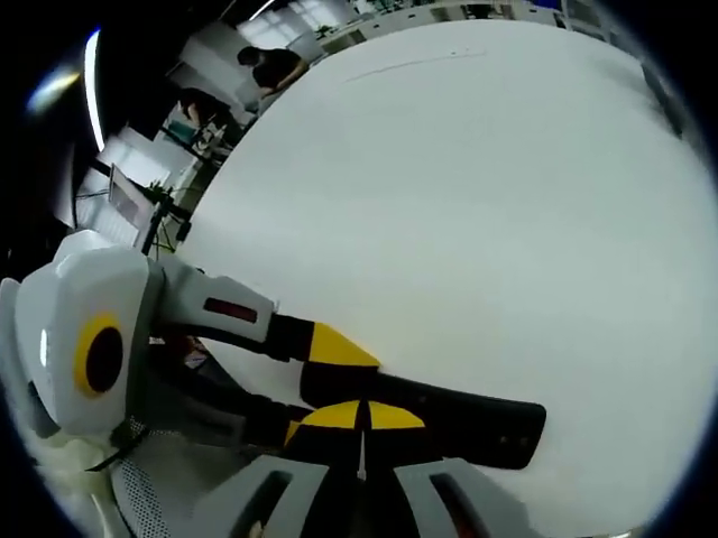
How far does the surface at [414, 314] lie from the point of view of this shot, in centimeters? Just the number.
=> 14.9
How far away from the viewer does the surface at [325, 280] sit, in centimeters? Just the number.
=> 19.5
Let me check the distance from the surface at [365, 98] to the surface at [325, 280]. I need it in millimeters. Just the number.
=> 318
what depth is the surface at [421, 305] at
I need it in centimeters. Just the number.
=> 14.8
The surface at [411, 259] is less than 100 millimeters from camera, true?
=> nope
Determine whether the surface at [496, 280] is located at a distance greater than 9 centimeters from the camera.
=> yep
